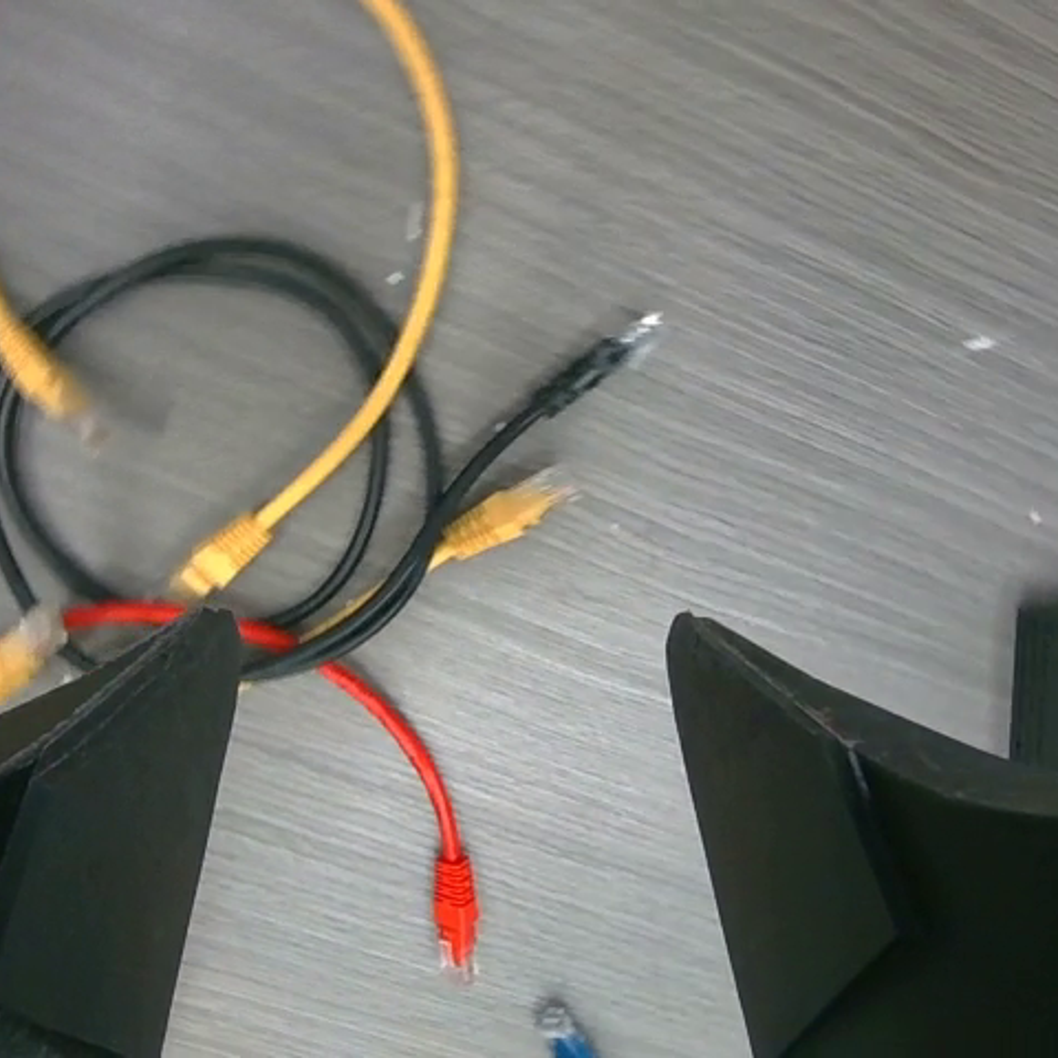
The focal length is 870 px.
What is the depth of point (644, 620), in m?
0.286
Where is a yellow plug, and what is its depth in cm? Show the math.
Position in the image: (236, 545)
Edges: (180, 594), (258, 523)
Span in pixels = √((258 - 180)² + (594 - 523)²) = 105 px
Physical span ≈ 3.3 cm
Distance from the camera = focal length · physical span / span in pixels = 870 · 3.3 / 105 = 27.3 cm
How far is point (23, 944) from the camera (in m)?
0.077
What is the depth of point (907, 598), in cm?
29.2
